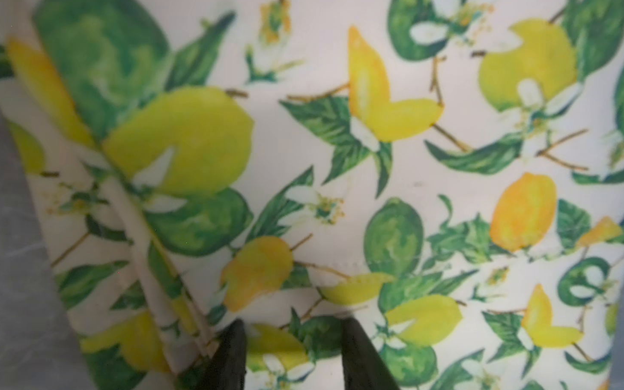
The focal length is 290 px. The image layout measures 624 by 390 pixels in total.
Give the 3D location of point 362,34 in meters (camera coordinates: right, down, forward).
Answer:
(0.011, -0.033, 0.061)

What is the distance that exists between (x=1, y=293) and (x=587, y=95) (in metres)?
0.168

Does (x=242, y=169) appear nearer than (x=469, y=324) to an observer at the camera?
Yes

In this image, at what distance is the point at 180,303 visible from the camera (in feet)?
0.273

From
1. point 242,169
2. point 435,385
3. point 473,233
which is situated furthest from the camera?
point 435,385

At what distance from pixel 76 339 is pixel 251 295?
0.056 metres

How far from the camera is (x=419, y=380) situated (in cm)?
11.0

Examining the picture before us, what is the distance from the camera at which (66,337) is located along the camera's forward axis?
0.086 metres

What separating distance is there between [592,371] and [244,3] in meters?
0.175

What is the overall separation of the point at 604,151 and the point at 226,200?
0.108 meters

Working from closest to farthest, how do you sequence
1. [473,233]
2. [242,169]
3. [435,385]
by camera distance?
[242,169] < [473,233] < [435,385]

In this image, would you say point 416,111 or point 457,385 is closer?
point 416,111

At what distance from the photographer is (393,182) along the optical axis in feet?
0.260

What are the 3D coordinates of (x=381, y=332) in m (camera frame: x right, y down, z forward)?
(0.022, 0.041, 0.098)

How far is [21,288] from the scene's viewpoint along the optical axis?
79 millimetres

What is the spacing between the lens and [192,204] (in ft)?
0.233

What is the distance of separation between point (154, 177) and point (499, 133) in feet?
0.293

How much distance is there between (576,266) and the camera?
0.104m

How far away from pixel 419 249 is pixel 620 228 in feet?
0.233

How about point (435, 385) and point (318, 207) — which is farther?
point (435, 385)

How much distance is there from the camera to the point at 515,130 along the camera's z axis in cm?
7.9

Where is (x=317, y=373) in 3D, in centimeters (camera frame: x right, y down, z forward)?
(0.1, 5.4, 9.8)

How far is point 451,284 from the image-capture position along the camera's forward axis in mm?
97
